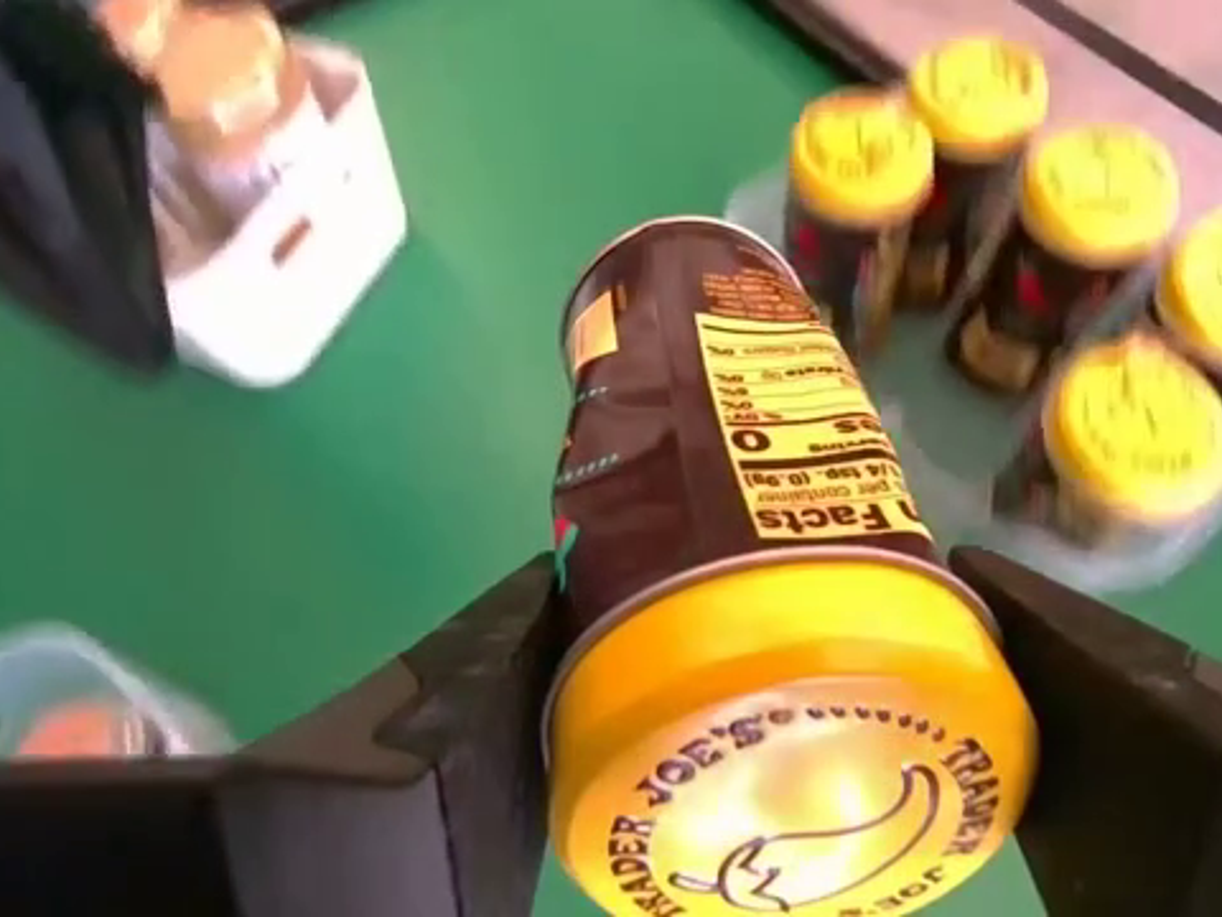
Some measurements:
**Let's figure out how wide the yellow-lidded spice jar at (x=1126, y=457) is. In centimetres, please.**
Approximately 5.3 cm.

**Set the gripper width for the lid at (x=861, y=141): how wide is it? In centimetres, please.**
Approximately 4.8 cm.

**depth from camera for the lid at (x=861, y=141)
In centimetres, please.**
Approximately 28.8 cm.

